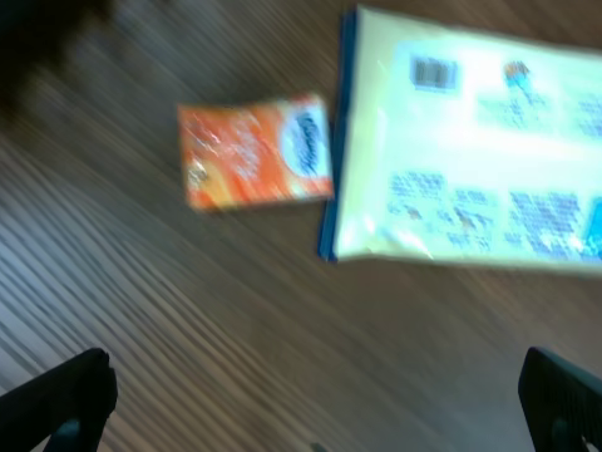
Q1. Given the point at 52,416 and the point at 546,212, return the one farther from the camera. Answer in JSON.
A1. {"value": "point at 546,212"}

Q2. how far the point at 235,322 from the point at 493,24
In inches, please. No need to be exact. Answer in JSON.
A2. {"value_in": 9}

Q3. Is the separation between the point at 235,322 and the camera under 6 inches? Answer in JSON.
A3. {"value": false}

Q4. Find the depth of the point at 566,309. In inches, please. No need to be exact. Answer in JSON.
A4. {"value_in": 10}

Q5. From the camera, how far is the point at 512,19 (inches)? No need to be exact. Answer in JSON.
A5. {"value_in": 9}

Q6. Estimate how far from the lens the point at 493,24 is. In inches, please. No need to be exact. Answer in JSON.
A6. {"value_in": 9}

